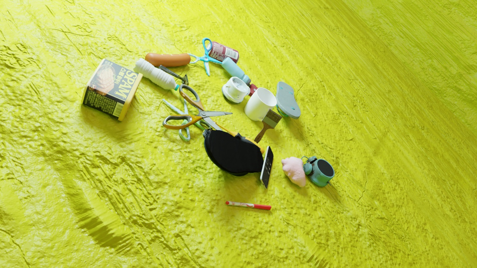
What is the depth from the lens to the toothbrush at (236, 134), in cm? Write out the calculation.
Edges: (216, 123), (264, 151)
Actual span parallel to the image plane ≈ 16.8 cm
Span in the image = √((264 - 216)² + (151 - 123)²) = 56 px
Focal length ≈ 340 px
Distance = focal length · actual span / span in the image = 340 · 16.8 / 56 = 102.0 cm
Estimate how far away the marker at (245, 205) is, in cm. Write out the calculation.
Edges: (225, 202), (271, 208)
Actual span parallel to the image plane ≈ 12.2 cm
Span in the image = √((271 - 225)² + (208 - 202)²) = 46 px
Distance = focal length · actual span / span in the image = 340 · 12.2 / 46 = 90.2 cm
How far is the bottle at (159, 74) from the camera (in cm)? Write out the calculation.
Edges: (135, 63), (178, 88)
Actual span parallel to the image plane ≈ 14.4 cm
Span in the image = √((178 - 135)² + (88 - 63)²) = 50 px
Distance = focal length · actual span / span in the image = 340 · 14.4 / 50 = 97.9 cm
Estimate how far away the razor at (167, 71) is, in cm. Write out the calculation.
Edges: (160, 65), (188, 84)
Actual span parallel to the image plane ≈ 10.4 cm
Span in the image = √((188 - 160)² + (84 - 65)²) = 34 px
Distance = focal length · actual span / span in the image = 340 · 10.4 / 34 = 104.0 cm
